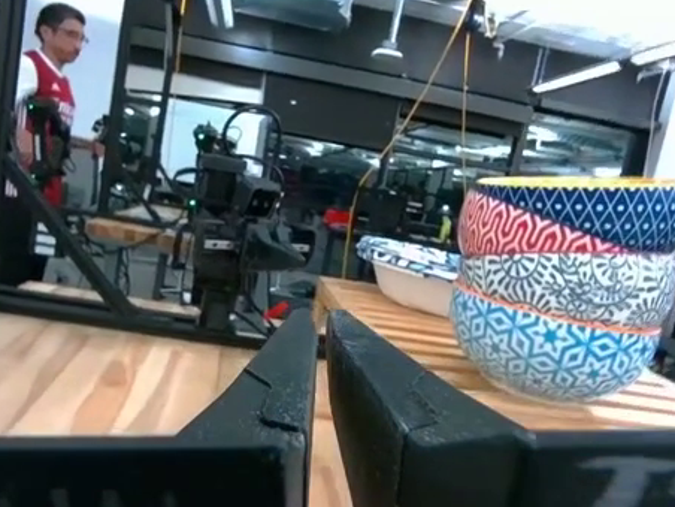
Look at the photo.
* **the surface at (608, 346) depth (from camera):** 27 centimetres
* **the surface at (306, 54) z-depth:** 429 centimetres
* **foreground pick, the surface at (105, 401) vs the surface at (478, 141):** The surface at (105, 401)
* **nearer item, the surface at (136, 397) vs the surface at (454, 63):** The surface at (136, 397)
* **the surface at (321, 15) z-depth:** 410 centimetres
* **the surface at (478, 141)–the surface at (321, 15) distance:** 179 centimetres
